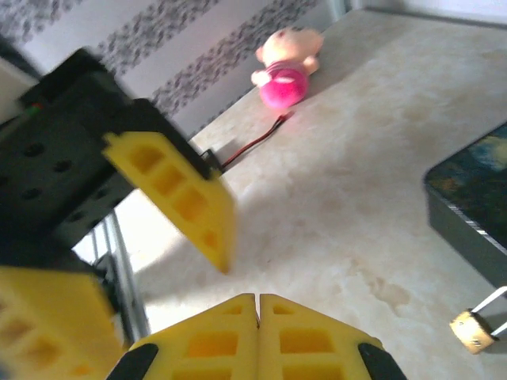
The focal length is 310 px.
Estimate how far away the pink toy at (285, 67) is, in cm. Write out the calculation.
Actual span ≈ 15.6 cm
Endpoints: (278, 108), (293, 28)
Apparent span = sqrt((293 - 278)^2 + (108 - 28)^2) = 81 px
Depth = focal length * actual span / apparent span = 310 * 15.6 / 81 = 59.7 cm
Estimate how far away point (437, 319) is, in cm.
30.3
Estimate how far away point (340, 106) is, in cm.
54.5
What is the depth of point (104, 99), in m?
0.11
